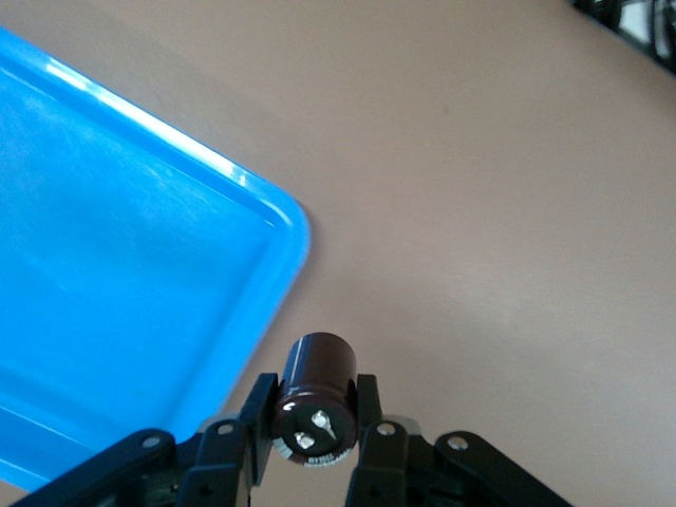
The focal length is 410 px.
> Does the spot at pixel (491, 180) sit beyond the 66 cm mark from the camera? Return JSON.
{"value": false}
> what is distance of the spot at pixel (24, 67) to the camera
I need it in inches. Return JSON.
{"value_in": 10}
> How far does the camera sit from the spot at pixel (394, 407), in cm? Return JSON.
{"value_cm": 32}
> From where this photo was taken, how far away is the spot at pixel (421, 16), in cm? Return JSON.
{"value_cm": 30}
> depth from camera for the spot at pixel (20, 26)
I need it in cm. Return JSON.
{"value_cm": 27}
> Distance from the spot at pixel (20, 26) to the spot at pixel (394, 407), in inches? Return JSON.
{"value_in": 15}
